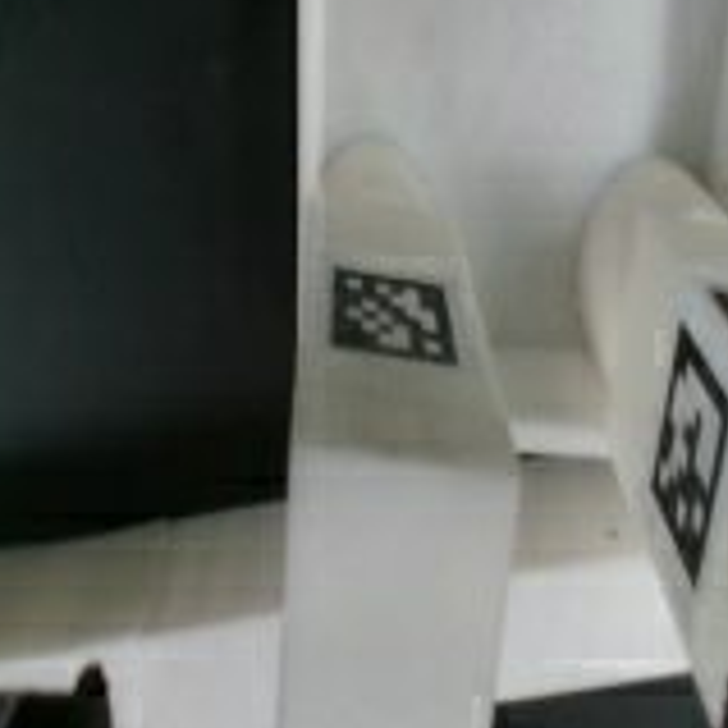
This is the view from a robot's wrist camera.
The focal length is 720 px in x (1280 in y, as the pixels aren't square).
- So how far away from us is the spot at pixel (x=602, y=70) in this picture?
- 0.168 metres
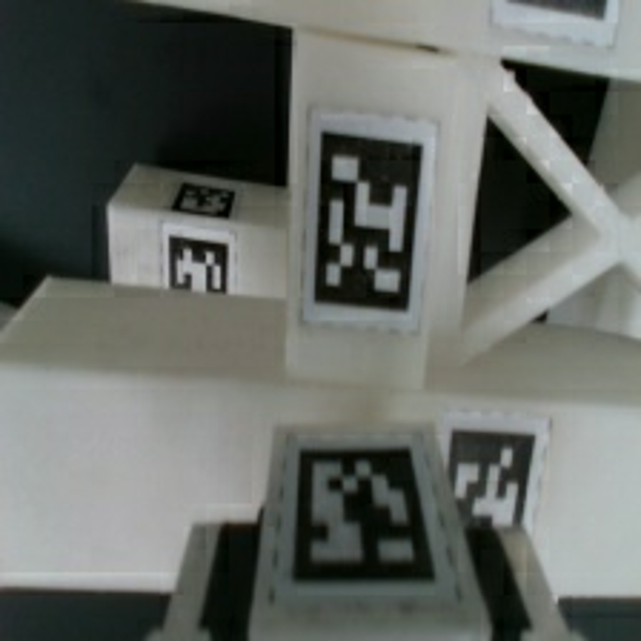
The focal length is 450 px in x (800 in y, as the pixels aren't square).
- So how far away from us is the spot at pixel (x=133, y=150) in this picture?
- 0.183 metres
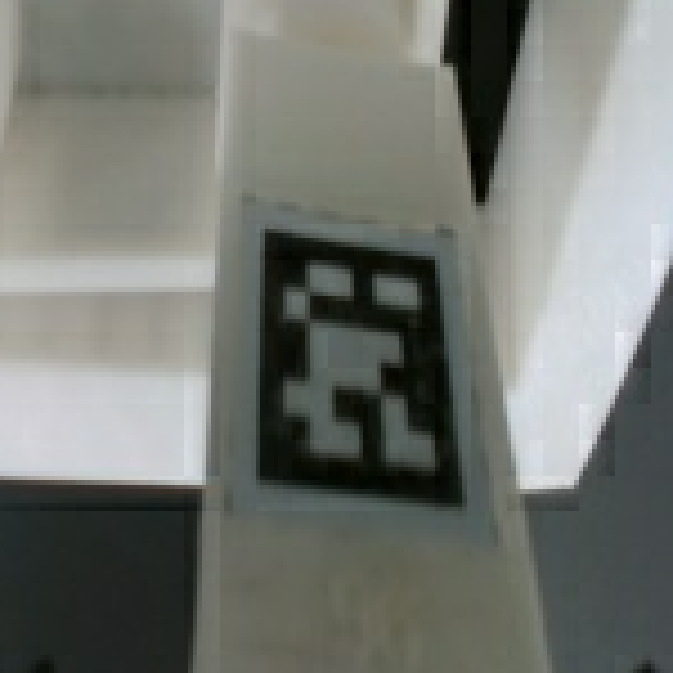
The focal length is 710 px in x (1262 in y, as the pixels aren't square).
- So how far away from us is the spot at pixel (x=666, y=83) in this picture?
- 0.110 metres
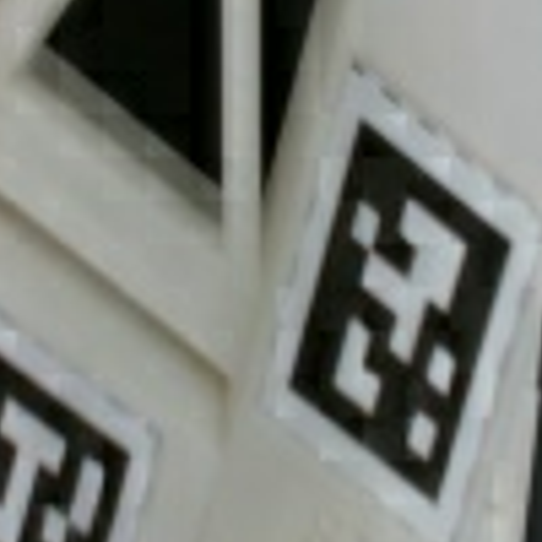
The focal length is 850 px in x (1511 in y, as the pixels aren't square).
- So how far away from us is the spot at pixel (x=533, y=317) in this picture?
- 0.103 metres
